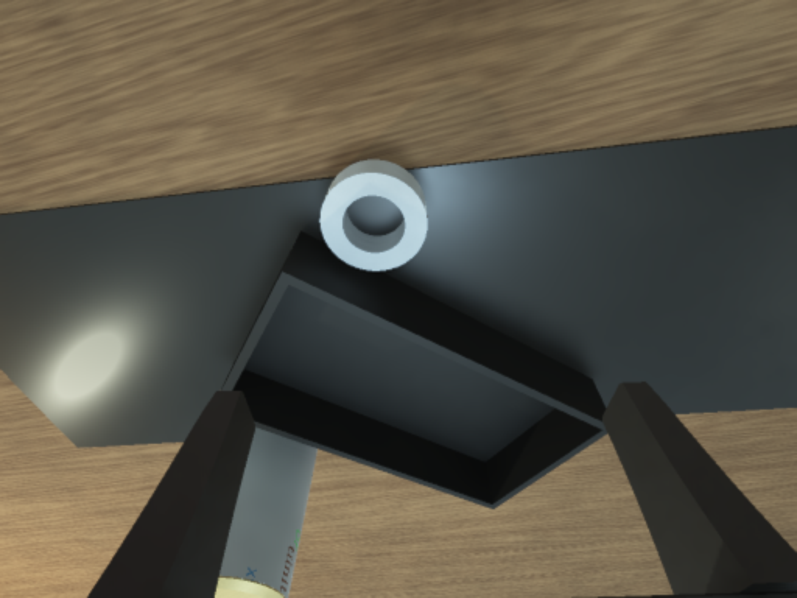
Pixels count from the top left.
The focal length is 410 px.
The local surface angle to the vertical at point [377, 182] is 89 deg.
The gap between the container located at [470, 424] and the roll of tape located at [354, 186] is 0.6 centimeters.
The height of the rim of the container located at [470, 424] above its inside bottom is 3.7 centimeters.
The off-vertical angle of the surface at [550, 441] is 0 deg.
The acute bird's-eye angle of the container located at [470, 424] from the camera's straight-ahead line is 61 deg.
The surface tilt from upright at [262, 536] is 0 deg.
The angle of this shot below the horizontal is 53 deg.
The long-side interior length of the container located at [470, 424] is 21.6 centimeters.
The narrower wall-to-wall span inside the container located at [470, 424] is 11.3 centimeters.
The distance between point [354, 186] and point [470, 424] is 21.3 centimeters.
